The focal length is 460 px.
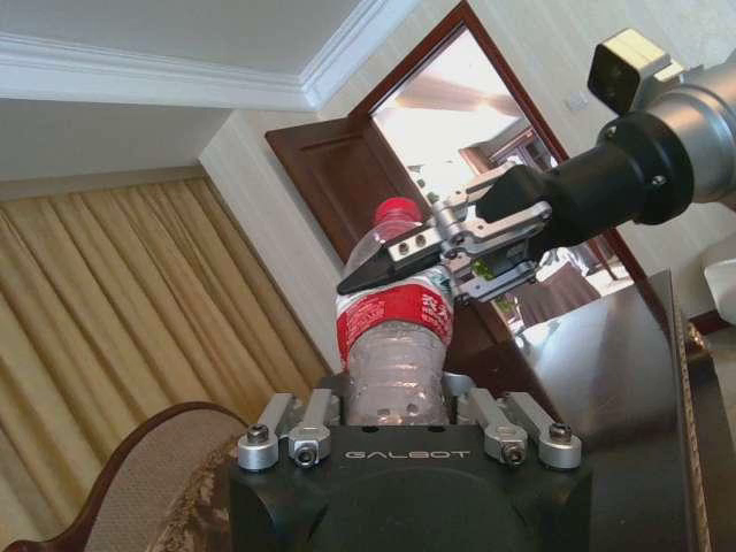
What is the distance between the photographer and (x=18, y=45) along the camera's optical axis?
5.425 ft

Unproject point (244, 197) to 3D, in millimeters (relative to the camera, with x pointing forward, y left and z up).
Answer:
(2542, 709, 474)

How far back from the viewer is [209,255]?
2915 millimetres

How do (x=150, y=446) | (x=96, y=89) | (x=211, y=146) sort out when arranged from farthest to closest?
1. (x=211, y=146)
2. (x=96, y=89)
3. (x=150, y=446)

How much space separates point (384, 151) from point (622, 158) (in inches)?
103.54

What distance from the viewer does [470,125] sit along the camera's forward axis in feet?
8.606

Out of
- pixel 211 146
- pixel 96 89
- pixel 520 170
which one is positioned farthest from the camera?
pixel 211 146

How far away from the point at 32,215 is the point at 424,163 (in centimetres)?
216.1

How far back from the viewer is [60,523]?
175.1 centimetres

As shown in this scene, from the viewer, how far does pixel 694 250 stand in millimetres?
2094

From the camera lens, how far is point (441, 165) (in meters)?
2.802

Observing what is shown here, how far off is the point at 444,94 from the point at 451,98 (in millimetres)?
48

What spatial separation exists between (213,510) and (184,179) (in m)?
2.294

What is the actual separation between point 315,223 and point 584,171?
6.917 ft

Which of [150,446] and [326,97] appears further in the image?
[326,97]

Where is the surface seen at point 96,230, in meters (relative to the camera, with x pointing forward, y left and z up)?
(2.443, 1.492, 0.277)

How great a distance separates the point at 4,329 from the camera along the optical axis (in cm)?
192.9

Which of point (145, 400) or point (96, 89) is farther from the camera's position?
point (145, 400)

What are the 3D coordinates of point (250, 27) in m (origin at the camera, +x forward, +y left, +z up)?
(2.279, 0.611, 1.290)

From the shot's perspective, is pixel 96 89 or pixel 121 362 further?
pixel 121 362

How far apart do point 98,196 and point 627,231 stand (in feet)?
9.285

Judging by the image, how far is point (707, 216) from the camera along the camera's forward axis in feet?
6.626

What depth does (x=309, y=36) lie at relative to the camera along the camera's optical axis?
2611mm
